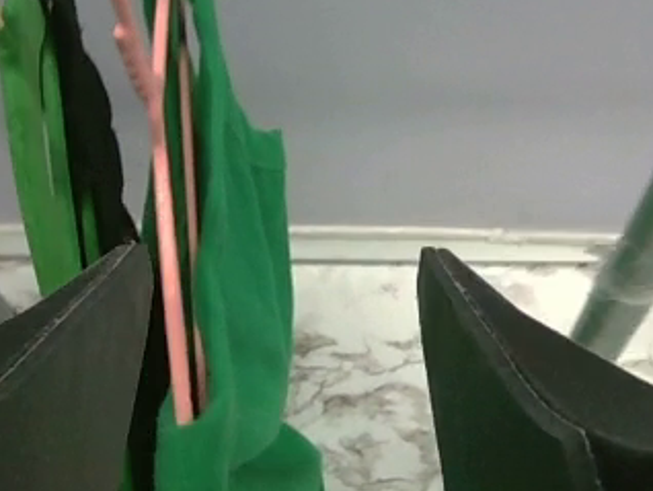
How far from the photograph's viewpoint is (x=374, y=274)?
702 mm

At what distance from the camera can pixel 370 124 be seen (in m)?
0.612

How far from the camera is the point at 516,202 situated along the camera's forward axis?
0.702 metres

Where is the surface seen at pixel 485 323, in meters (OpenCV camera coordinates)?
(0.020, 0.010, 0.105)

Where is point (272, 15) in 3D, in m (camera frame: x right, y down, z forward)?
(-0.036, -0.152, 0.518)

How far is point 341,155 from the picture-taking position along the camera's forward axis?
64.5 cm

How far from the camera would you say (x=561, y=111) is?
0.600 meters

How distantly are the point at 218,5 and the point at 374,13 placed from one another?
0.102 metres

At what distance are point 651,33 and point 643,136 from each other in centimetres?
11.3

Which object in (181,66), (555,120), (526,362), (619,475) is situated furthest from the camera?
(555,120)

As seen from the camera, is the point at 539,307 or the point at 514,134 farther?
the point at 539,307

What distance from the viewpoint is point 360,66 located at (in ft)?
1.834

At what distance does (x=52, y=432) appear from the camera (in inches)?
3.86

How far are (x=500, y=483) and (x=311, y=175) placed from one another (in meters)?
0.584

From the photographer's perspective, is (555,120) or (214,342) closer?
(214,342)

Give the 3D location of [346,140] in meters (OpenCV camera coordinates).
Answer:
(0.015, -0.083, 0.630)

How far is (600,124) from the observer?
0.612m

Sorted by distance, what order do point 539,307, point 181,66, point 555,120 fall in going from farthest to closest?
point 539,307 → point 555,120 → point 181,66

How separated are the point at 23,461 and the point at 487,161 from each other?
0.591 m

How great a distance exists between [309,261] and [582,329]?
0.391m

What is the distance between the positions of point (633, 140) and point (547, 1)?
0.574ft

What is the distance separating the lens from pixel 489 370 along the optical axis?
3.65 inches
